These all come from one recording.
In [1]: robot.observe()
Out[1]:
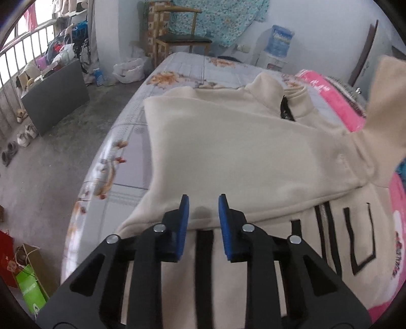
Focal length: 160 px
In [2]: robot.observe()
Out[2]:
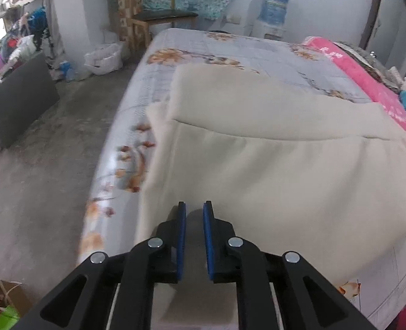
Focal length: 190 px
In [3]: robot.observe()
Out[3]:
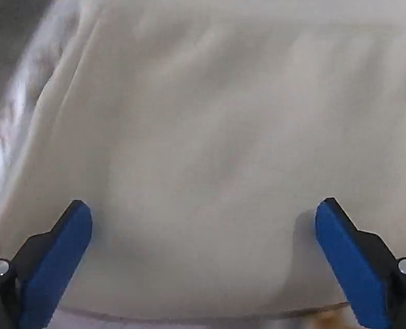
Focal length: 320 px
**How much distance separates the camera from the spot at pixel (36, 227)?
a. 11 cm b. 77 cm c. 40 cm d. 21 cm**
a

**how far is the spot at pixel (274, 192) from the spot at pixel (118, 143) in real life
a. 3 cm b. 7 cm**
b

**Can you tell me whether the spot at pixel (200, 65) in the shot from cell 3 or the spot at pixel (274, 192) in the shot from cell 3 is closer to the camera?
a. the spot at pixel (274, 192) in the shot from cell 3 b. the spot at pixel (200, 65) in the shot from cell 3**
a

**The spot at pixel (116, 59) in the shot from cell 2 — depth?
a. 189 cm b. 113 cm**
b

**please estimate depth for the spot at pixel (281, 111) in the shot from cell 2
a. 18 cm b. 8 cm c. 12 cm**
a

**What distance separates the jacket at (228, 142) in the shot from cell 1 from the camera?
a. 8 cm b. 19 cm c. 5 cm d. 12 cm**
b

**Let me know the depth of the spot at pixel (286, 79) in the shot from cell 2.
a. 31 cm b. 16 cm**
a

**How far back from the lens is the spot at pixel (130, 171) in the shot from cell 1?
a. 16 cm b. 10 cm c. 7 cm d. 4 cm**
a

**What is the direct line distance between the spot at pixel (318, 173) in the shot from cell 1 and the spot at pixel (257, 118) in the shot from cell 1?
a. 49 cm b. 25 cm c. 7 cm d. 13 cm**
d

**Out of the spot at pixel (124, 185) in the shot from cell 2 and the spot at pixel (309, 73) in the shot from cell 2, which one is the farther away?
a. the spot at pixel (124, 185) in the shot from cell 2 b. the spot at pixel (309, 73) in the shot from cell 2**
b

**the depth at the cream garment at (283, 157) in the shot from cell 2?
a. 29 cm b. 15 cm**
b

